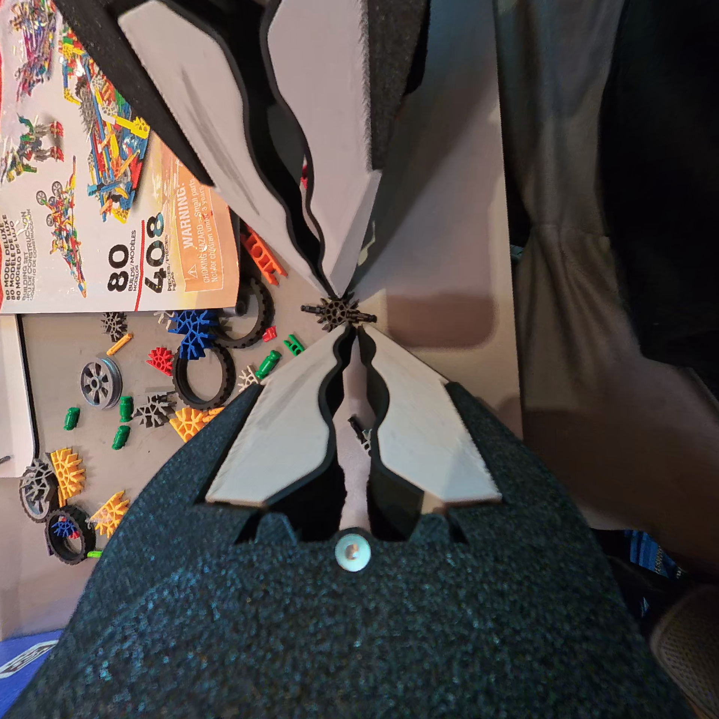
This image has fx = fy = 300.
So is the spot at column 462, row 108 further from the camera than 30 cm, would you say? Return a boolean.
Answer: False
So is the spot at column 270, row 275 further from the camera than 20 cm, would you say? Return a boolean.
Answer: False
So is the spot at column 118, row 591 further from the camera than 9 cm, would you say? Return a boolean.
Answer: False
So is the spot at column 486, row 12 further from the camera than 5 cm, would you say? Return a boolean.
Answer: True
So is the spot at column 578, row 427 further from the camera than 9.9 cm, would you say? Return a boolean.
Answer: True
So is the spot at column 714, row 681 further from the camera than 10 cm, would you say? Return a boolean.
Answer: True
